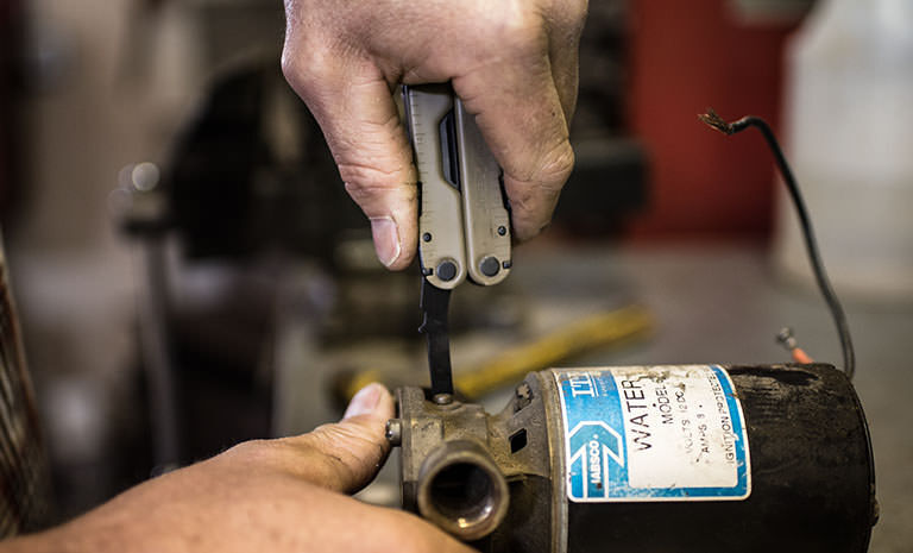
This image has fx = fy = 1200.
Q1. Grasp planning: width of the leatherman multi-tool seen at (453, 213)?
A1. Best guess: 1.3 inches.

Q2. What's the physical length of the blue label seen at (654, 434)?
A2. Estimated 2.5 inches.

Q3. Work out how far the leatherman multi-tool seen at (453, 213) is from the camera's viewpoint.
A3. That's 17.6 inches.

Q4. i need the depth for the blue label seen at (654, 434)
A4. That's 16.0 inches.

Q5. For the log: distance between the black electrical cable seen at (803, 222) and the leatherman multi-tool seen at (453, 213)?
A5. About 5.9 inches apart.

